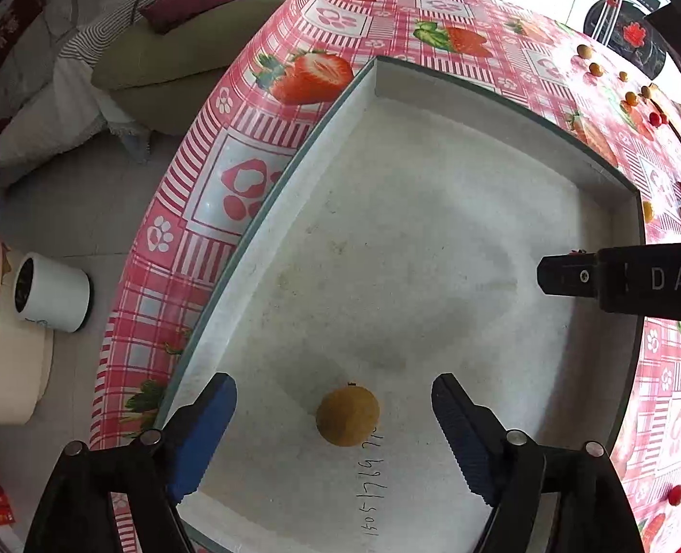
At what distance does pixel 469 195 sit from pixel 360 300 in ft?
0.305

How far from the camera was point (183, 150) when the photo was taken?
0.441 ft

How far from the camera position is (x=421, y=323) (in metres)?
0.142

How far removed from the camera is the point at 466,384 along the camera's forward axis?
13.1cm

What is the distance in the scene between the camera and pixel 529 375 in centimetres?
12.9

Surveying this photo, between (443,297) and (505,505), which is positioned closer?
(505,505)

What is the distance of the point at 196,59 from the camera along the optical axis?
553mm

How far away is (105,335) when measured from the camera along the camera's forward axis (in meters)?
0.102

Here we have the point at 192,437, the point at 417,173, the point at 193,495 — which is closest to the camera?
the point at 192,437

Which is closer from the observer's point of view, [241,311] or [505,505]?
[505,505]

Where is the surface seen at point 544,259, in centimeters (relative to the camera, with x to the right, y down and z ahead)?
(10.4, -1.0, 12.7)

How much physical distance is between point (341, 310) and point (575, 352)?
0.140 metres

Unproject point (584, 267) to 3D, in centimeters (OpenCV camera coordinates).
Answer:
(10.7, -0.6, 9.8)

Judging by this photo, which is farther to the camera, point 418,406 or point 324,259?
point 324,259

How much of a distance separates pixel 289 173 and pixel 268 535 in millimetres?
190

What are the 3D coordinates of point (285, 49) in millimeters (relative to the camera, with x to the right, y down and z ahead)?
(-45, -197, 199)

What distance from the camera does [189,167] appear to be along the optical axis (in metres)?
0.144

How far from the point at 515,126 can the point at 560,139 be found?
0.109ft

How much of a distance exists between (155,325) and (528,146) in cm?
26.0

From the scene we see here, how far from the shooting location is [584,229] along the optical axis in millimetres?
152

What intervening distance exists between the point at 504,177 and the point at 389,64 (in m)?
0.106

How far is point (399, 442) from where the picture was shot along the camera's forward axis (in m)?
0.125

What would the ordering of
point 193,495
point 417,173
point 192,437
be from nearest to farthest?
point 192,437, point 193,495, point 417,173
